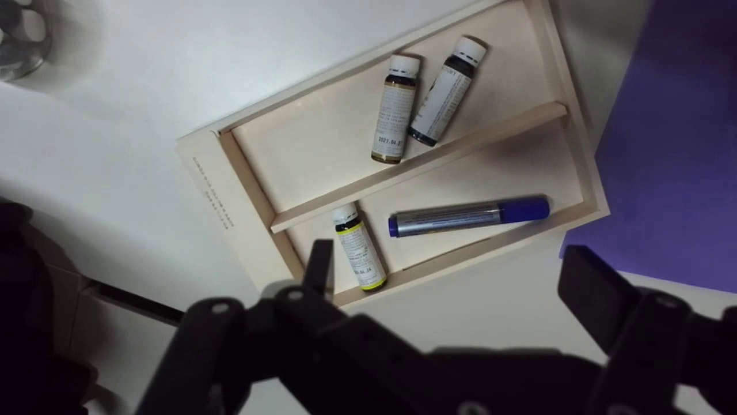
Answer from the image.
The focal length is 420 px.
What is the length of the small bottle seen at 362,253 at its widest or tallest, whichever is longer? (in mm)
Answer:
74
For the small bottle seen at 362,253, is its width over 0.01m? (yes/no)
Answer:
Yes
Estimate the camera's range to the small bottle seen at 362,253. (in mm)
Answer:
344
